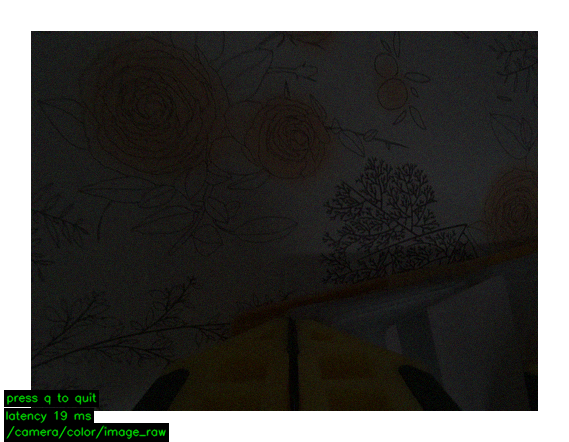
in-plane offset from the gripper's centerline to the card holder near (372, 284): 2.9 cm to the right, 0.2 cm up.
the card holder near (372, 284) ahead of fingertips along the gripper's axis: 2.2 cm.
